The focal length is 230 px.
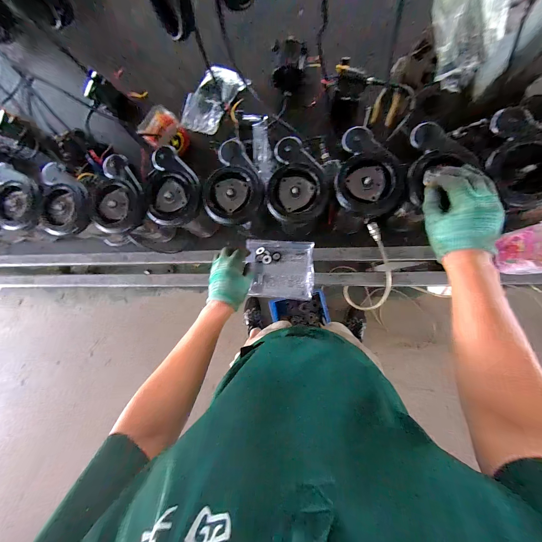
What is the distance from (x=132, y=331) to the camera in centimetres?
158.4

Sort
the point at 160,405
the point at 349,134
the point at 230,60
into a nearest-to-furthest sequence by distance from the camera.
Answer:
the point at 160,405, the point at 349,134, the point at 230,60

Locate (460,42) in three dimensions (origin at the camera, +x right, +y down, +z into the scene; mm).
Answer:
(392, -471, 477)

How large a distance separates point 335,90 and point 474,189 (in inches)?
16.17

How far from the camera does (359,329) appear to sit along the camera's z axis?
1.24 meters

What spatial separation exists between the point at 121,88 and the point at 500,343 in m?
1.11

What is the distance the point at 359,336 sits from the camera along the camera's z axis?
1.24 metres

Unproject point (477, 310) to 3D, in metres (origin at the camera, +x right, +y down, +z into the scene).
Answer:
(0.294, 0.056, 0.329)

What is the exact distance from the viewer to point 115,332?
155.3 centimetres

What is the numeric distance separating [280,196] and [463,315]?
35.5 cm

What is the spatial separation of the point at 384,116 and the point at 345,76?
0.14 meters

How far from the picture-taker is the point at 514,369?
0.29m

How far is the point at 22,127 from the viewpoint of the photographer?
70.9 centimetres

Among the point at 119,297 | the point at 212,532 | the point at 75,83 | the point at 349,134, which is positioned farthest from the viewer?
the point at 119,297

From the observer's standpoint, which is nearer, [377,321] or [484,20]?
[484,20]

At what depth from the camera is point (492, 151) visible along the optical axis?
1.285 ft

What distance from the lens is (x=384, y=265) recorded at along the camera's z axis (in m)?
0.57

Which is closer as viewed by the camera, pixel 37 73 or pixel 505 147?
pixel 505 147

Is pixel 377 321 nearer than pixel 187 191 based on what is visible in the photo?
No

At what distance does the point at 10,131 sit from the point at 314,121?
90.7 cm

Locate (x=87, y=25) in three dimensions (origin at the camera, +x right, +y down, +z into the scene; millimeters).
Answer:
(-494, -660, 622)

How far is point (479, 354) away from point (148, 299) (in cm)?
160.5

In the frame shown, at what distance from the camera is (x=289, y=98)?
24.74 inches
